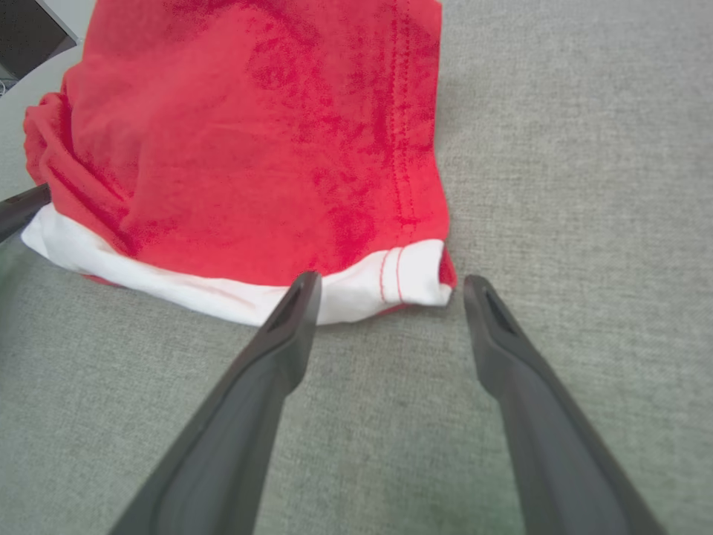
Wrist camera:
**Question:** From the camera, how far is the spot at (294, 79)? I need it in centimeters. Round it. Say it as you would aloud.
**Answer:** thirteen centimetres

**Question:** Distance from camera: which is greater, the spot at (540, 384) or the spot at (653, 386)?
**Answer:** the spot at (653, 386)

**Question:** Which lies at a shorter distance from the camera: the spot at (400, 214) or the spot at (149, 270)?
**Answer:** the spot at (400, 214)

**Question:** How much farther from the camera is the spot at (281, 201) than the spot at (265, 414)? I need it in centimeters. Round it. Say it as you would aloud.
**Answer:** seven centimetres

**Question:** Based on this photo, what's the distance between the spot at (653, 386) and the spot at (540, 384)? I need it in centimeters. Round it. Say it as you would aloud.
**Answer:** five centimetres

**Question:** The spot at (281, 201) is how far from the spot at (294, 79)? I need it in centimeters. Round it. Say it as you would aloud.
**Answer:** four centimetres

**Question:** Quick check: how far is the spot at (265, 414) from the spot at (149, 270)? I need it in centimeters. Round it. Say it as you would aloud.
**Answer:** eleven centimetres

